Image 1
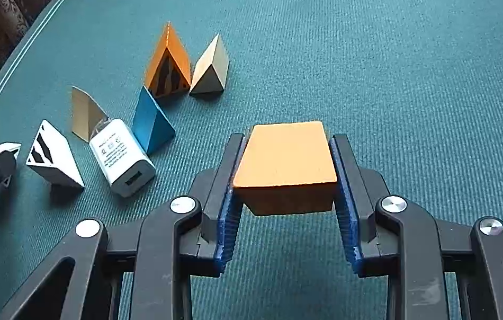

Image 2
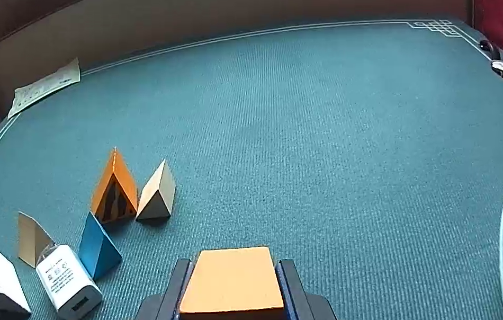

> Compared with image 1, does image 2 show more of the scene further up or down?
Up
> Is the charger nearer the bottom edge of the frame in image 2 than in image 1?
Yes
